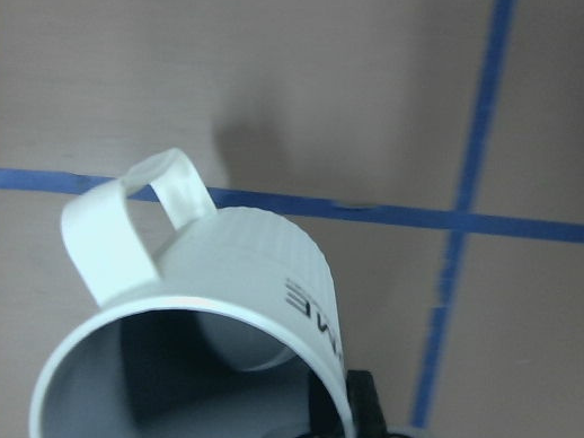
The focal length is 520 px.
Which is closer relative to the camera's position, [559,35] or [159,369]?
[159,369]

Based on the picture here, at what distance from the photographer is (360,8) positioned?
0.796ft

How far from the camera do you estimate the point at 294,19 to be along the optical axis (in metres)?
0.244

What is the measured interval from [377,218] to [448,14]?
0.335 feet

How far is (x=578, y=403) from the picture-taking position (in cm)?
28.5

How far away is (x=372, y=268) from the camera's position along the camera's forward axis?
269mm

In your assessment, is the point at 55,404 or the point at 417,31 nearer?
the point at 55,404

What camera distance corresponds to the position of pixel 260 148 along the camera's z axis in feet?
0.840

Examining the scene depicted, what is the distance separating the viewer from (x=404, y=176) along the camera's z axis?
259mm

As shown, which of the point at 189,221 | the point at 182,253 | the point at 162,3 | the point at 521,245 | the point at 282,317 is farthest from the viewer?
the point at 521,245

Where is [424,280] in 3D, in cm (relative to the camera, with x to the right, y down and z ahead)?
(6.9, 3.2, 27.0)

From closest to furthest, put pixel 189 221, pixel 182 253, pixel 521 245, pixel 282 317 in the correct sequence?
pixel 282 317 < pixel 182 253 < pixel 189 221 < pixel 521 245

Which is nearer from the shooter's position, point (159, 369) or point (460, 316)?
point (159, 369)

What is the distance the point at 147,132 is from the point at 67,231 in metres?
0.135

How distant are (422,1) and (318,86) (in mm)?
61

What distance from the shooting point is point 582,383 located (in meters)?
0.283

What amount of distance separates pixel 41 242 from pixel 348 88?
0.562ft

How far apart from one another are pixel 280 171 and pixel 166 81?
2.70 inches

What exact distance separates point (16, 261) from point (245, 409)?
15.0 centimetres

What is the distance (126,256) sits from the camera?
0.417 feet

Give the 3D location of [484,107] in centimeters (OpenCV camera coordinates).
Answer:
(9.3, -5.4, 25.2)

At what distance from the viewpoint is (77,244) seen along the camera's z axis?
0.418 ft

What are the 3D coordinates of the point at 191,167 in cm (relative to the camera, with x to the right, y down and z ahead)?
(-3.7, -1.9, 19.0)
